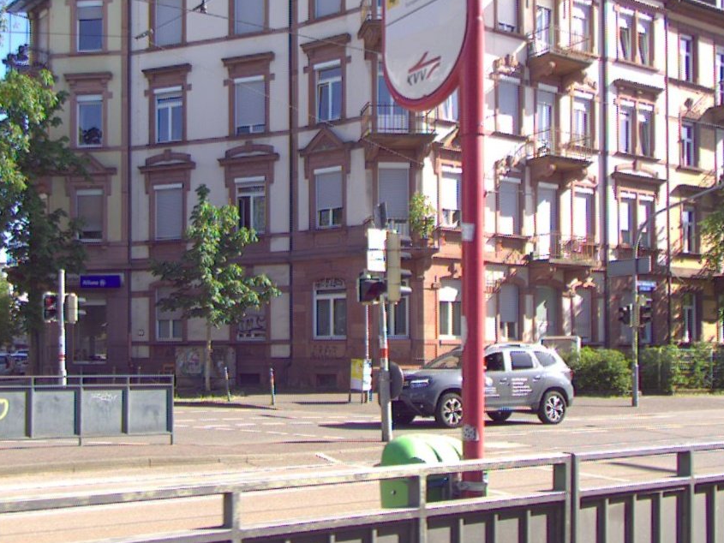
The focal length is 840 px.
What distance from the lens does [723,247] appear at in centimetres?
3692

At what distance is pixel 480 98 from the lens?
10.2 feet

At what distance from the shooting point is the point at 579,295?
1381 inches

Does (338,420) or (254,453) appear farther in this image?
(338,420)

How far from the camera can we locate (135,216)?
31987mm

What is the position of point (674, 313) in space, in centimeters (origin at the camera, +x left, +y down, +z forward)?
(-1311, 177, 3840)

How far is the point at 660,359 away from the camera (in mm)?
30792

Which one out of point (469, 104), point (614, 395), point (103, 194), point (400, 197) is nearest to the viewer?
point (469, 104)

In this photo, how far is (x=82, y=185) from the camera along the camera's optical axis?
3217 cm

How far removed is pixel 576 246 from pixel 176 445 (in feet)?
84.7

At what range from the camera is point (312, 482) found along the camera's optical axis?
9329mm

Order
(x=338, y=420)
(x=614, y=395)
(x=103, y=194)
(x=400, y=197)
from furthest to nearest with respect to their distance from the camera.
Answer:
1. (x=103, y=194)
2. (x=400, y=197)
3. (x=614, y=395)
4. (x=338, y=420)

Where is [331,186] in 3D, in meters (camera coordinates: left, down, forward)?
(1.16, -2.85, 29.87)

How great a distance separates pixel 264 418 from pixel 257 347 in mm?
12804

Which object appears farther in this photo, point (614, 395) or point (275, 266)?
point (275, 266)

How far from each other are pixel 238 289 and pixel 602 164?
50.8 ft

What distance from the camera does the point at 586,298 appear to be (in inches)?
1382

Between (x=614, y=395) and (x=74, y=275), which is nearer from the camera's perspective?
(x=614, y=395)

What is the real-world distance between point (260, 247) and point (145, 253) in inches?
186

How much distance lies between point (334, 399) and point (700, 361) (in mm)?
14213

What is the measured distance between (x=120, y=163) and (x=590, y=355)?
18.4 meters

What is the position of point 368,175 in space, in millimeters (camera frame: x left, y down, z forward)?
(-136, -3111, 29271)

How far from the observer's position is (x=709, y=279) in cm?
3989
